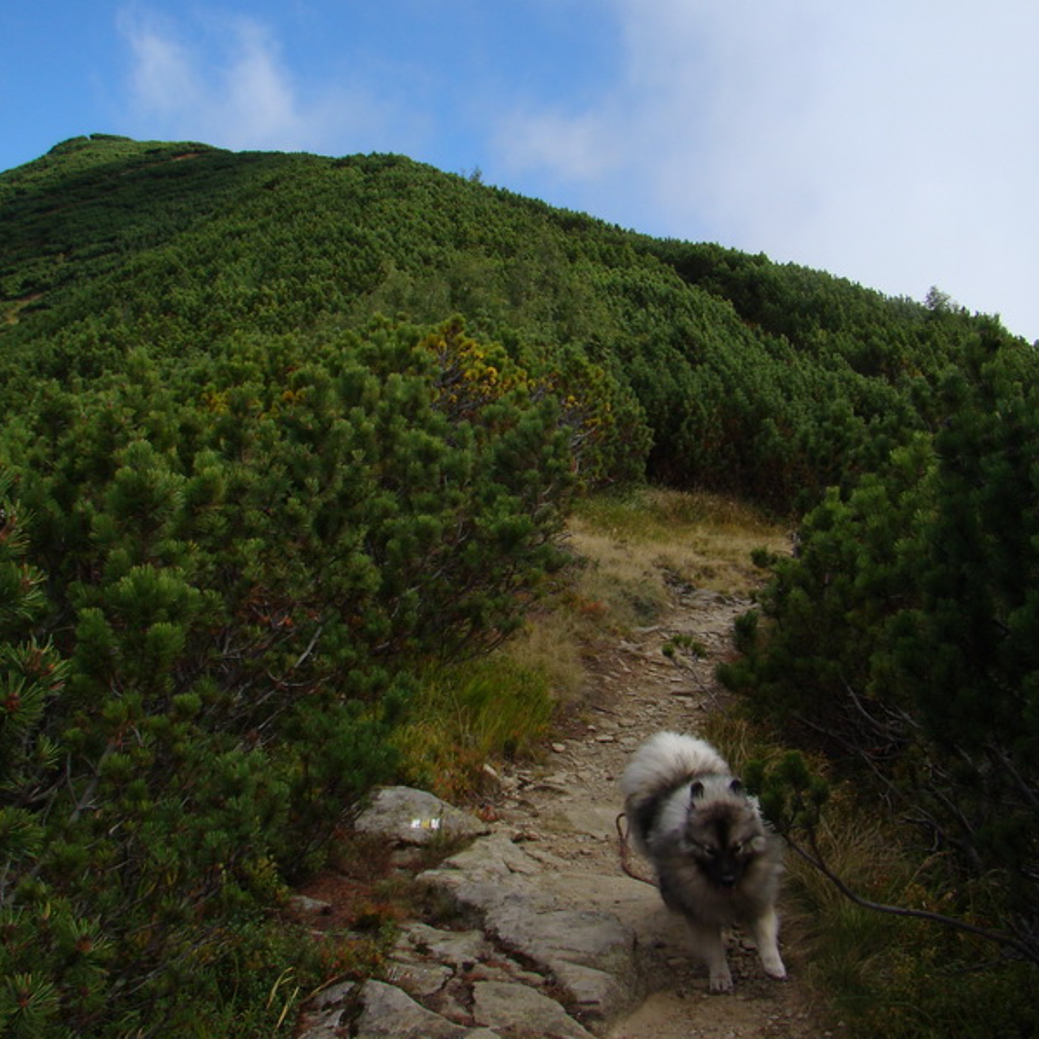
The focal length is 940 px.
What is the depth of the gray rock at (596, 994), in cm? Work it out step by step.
Opposite edges: (548, 969), (635, 992)
Real span ≈ 34.1 cm
Span in pixels = √((635 - 548)² + (992 - 969)²) = 90 px
Depth = focal length × real span / span in pixels = 940 × 34.1 / 90 = 356.2 cm
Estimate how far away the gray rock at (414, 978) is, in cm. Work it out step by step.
Opposite edges: (384, 970), (452, 975)
Real span ≈ 26.0 cm
Span in pixels = √((452 - 384)² + (975 - 970)²) = 68 px
Depth = focal length × real span / span in pixels = 940 × 26.0 / 68 = 359.4 cm
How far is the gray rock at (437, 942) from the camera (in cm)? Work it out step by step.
Opposite edges: (397, 939), (489, 952)
Real span ≈ 38.2 cm
Span in pixels = √((489 - 397)² + (952 - 939)²) = 93 px
Depth = focal length × real span / span in pixels = 940 × 38.2 / 93 = 386.1 cm
